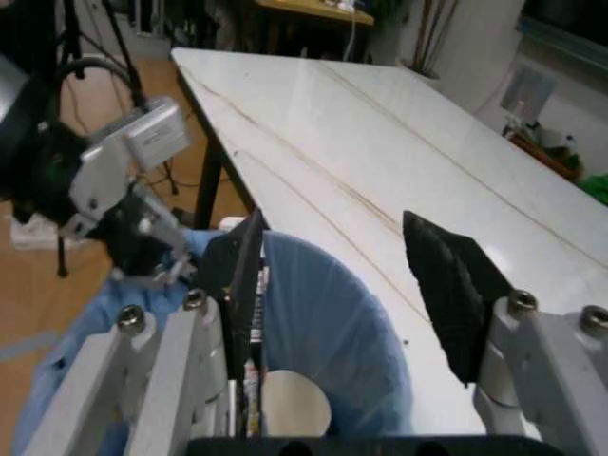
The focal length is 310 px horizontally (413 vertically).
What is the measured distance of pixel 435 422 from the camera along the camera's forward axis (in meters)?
0.270

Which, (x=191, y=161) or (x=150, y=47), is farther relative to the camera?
(x=150, y=47)

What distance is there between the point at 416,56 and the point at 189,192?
2.027m

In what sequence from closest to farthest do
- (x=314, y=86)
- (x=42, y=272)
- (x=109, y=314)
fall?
(x=109, y=314)
(x=314, y=86)
(x=42, y=272)

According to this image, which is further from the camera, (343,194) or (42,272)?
(42,272)

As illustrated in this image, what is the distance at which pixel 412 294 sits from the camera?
36.5 cm

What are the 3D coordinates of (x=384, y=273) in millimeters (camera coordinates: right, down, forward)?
(100, 41, 378)

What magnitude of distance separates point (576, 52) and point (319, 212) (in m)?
2.265

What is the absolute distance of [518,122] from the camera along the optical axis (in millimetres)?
1757

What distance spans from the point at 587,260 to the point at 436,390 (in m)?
0.437

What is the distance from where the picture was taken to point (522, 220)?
562 mm

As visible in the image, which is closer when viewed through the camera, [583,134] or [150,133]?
[150,133]

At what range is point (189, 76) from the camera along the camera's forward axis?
2.031 ft

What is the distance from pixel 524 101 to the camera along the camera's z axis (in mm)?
1722

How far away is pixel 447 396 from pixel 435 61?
2.721 m

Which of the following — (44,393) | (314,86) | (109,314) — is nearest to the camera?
(44,393)

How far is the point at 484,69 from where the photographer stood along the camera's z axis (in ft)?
7.709

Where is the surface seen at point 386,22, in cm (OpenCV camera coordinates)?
(79.1, -147.3, 291.1)

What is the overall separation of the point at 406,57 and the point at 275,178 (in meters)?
2.853

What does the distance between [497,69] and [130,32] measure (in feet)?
10.265

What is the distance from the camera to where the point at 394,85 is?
934 mm

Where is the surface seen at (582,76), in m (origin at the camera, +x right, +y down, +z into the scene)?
(1.737, -0.708, 1.897)

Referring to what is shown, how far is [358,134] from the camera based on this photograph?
633 millimetres
